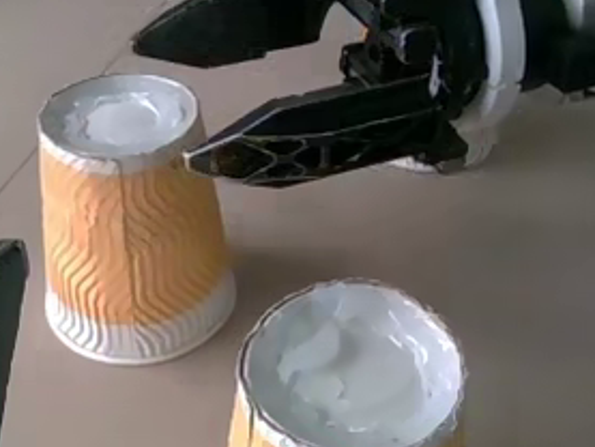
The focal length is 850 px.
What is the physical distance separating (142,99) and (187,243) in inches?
1.99

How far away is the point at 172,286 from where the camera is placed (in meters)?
0.292

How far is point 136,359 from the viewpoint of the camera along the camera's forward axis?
29.8 centimetres

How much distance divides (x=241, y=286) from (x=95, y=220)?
0.262 feet

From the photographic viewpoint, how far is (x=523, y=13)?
282mm

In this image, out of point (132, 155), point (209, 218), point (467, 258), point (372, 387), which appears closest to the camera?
point (372, 387)

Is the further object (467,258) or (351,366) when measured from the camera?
(467,258)

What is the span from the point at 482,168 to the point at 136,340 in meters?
0.179

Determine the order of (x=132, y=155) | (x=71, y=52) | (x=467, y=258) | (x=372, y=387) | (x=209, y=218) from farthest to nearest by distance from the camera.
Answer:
(x=71, y=52)
(x=467, y=258)
(x=209, y=218)
(x=132, y=155)
(x=372, y=387)

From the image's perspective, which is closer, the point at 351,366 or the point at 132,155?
the point at 351,366

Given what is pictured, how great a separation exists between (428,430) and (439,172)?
0.213 metres

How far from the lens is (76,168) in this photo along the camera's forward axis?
0.257 m

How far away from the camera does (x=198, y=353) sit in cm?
30.4

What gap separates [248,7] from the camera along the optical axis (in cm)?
31.7

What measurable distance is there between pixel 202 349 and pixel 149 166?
0.078 metres

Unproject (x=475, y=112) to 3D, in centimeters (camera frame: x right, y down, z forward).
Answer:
(6.0, -3.8, 29.2)

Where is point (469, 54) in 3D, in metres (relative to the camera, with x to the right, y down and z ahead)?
(0.055, -0.055, 0.279)

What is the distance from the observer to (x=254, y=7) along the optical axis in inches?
12.52

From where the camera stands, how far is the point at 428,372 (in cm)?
19.7

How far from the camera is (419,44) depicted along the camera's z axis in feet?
0.906

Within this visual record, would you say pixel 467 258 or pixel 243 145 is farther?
pixel 467 258

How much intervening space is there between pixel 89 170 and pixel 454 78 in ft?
0.397

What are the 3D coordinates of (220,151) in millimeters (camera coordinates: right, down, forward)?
(-24, -22, 261)
